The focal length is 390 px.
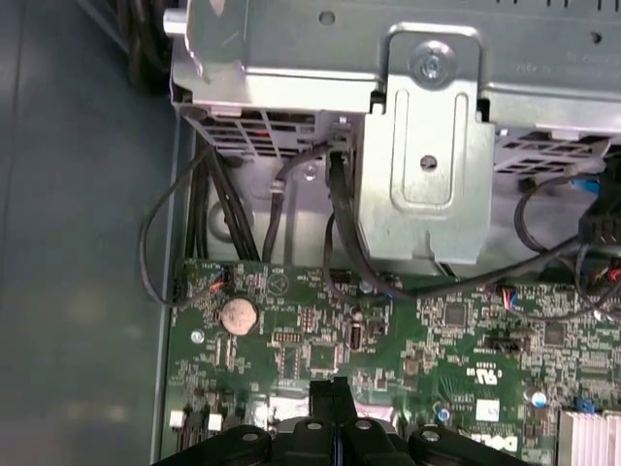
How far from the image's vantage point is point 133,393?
0.185m

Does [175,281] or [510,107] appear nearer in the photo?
[510,107]

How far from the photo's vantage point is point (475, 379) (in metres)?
0.219

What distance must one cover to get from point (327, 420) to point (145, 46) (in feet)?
0.463

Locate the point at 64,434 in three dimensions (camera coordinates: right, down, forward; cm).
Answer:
(-8.4, 6.8, 13.2)

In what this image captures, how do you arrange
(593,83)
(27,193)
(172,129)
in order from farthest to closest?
1. (172,129)
2. (593,83)
3. (27,193)

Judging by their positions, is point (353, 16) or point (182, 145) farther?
point (182, 145)

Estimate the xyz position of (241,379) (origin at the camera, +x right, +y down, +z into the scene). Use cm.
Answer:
(-3.8, 8.1, 22.0)

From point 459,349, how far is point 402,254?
11.2 centimetres

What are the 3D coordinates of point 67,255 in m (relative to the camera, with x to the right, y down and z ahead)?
(-0.081, 0.006, 0.128)

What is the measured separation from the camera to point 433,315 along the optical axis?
220 millimetres

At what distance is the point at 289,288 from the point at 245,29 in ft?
0.438

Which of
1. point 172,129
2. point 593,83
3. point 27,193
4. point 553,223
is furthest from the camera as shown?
point 553,223

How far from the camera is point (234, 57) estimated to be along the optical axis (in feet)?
0.414

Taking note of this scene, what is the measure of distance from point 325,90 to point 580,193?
0.188 meters

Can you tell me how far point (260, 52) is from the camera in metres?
0.142

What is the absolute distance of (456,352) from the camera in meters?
0.219

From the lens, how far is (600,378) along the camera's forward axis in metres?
0.218

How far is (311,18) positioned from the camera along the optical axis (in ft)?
0.466

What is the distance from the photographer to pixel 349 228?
0.149 metres

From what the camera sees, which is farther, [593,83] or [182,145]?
[182,145]

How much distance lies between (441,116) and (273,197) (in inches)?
4.72

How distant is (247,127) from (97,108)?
0.060 meters
